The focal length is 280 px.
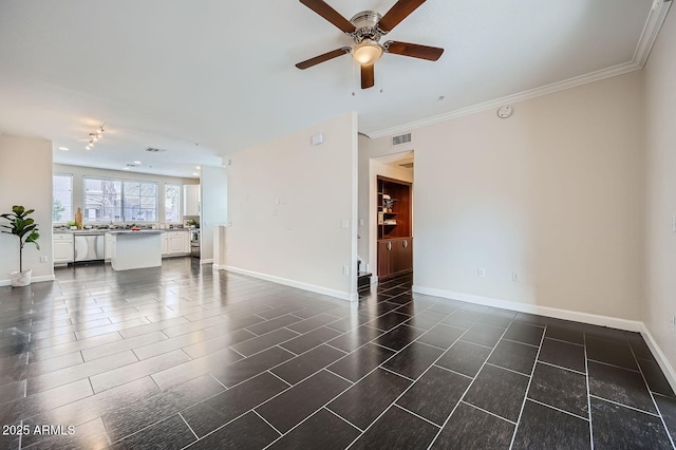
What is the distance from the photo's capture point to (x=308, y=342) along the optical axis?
268cm

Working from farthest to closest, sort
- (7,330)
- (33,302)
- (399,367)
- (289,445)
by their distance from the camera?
(33,302) > (7,330) > (399,367) > (289,445)

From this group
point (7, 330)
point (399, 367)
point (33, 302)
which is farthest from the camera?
point (33, 302)

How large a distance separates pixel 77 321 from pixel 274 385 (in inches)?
110

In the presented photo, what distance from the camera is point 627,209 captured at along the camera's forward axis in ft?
9.64

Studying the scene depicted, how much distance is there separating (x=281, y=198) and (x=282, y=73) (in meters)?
2.52

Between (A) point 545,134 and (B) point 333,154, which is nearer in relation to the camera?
(A) point 545,134

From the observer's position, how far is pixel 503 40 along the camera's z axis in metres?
2.48

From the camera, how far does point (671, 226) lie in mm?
2098

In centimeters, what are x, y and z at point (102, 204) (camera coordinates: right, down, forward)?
(-707, -62, 842)

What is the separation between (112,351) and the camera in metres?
2.49

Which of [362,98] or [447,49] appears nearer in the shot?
[447,49]

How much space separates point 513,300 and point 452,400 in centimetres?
240

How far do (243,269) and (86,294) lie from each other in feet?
8.52

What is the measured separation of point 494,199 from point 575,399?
2520 mm

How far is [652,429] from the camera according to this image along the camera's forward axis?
1580 millimetres

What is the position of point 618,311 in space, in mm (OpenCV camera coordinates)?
(3000, 921, 2996)

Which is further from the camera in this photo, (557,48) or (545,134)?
(545,134)

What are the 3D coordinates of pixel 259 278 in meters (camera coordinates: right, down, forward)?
(-1.60, 1.09, 5.70)

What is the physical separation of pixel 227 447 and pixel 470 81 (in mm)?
3904

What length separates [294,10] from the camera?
2129 mm

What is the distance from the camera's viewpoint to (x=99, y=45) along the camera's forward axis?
2.54 meters

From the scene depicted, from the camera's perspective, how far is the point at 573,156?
10.6 feet
